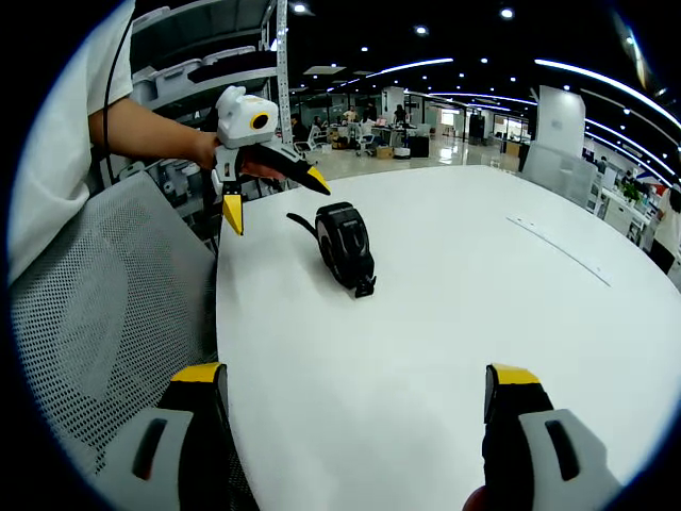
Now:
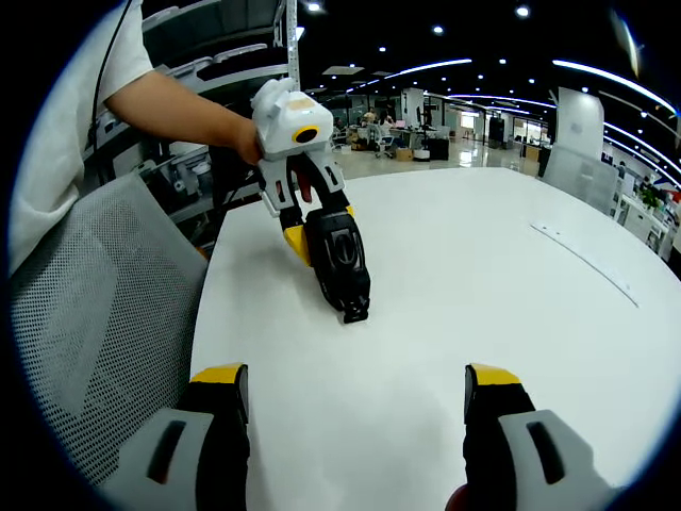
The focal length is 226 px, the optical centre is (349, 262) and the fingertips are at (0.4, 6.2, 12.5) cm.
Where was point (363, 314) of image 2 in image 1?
[370, 290]
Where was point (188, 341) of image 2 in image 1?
[208, 327]
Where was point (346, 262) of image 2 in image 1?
[357, 247]
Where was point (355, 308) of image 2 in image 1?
[363, 284]
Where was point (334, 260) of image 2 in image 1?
[346, 246]
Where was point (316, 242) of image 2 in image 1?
[329, 232]
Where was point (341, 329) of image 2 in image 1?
[353, 302]
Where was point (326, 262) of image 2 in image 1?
[338, 248]
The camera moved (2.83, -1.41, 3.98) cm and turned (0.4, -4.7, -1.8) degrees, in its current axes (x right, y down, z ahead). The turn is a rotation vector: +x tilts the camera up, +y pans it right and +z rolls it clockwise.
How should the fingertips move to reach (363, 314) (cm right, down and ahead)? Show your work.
In image 1: (370, 290)
Lens distortion: small
Corrected for the turn = (370, 290) rotated by (-0.4, 4.7, 1.8) degrees = (388, 293)
Disparity in x = 388 - 363 = 25 px
Pixels from centre = 388 - 349 = 39 px
Depth = (focal length * move right - pixels from centre * move ahead) / disparity = (226 * 2.83 - 39 * 3.98) / 25 = (639.58 - 155.22) / 25 = 484.36 / 25 = 19.4 cm
Right of the camera = (x - centre x) * depth / focal length = (363 - 349) * 19.4 / 226 = 1.2 cm
Down from the camera = (y - centre y) * depth / focal length = (314 - 262) * 19.4 / 226 = 4.5 cm
Offset = (right, down, depth) - fingertips = (1.2, 4.5, 19.4) - (0.4, 6.2, 12.5) = (0.8, -1.7, 6.9) cm
Between the fingers? no
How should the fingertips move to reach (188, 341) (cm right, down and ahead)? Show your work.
In image 1: (208, 327)
Lens distortion: too large to triangulate
Estimated depth ≈ 20.8 cm
Right of the camera ≈ -19.2 cm
Down from the camera ≈ 9.4 cm
Offset = (right, down, depth) - fingertips = (-19.2, 9.4, 20.8) - (0.4, 6.2, 12.5) = (-19.6, 3.2, 8.3) cm
Between the fingers? no
